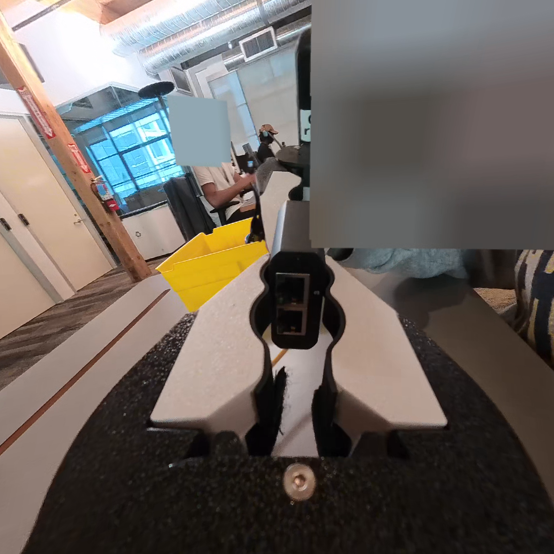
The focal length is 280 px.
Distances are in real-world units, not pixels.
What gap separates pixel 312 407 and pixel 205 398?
0.702 ft

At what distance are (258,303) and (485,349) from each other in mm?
254

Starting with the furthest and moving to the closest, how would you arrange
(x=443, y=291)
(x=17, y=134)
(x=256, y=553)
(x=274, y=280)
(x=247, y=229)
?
(x=17, y=134) → (x=247, y=229) → (x=443, y=291) → (x=274, y=280) → (x=256, y=553)

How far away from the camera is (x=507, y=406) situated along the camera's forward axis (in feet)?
0.635

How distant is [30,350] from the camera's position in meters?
2.761

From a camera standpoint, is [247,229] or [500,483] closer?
[500,483]

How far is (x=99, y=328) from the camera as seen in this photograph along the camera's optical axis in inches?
24.93

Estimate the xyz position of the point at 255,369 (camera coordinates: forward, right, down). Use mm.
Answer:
(75, -5, 25)

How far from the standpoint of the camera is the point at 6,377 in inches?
93.17

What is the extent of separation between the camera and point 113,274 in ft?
15.400

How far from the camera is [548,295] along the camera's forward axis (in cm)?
21.3

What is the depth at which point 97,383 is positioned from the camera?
427 mm

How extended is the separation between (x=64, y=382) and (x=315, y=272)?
1.704ft

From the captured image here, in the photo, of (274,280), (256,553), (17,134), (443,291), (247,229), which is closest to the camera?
(256,553)

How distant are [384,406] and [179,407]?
0.158ft

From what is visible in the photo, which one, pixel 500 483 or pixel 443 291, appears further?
pixel 443 291

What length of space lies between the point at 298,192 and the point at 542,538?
0.208m

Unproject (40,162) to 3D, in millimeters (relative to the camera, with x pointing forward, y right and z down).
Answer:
(4356, -3361, -1636)

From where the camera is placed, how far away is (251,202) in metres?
1.994

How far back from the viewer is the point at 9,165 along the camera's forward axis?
3952 millimetres

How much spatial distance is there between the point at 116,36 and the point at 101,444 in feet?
18.468

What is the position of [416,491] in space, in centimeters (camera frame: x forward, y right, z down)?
(4.6, 2.4, 3.7)

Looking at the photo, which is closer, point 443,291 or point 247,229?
point 443,291
